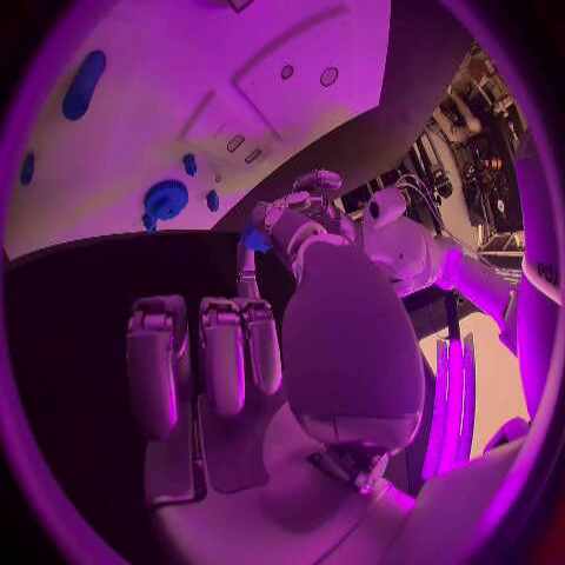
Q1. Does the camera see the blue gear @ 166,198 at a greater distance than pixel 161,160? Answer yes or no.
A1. Yes

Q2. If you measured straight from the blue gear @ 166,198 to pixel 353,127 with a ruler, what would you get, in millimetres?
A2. 313 mm

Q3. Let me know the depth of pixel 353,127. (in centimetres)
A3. 21.4 cm

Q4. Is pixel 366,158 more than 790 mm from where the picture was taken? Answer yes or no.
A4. No

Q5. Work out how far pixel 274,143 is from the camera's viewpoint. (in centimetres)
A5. 19.2 cm

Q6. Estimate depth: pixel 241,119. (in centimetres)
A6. 13.2 cm

